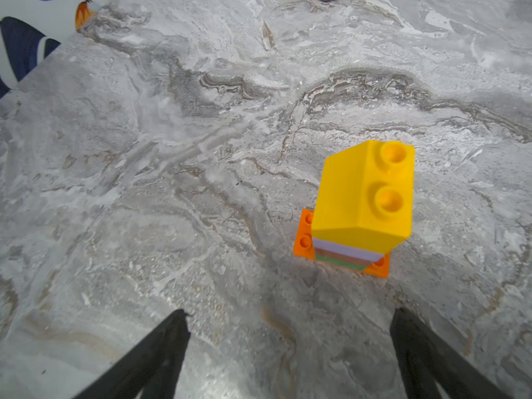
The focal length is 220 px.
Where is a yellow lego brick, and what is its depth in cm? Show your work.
Position in the image: (365, 192)
Endpoints: (320, 184), (412, 201)
Size in the image = √((412 - 320)² + (201 - 184)²) = 94 px
True size ≈ 3.9 cm
Distance from the camera = focal length · true size / size in the image = 220 · 3.9 / 94 = 9.1 cm
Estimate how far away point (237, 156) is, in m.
0.207
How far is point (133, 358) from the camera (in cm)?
6.8
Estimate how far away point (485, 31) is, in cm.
23.4
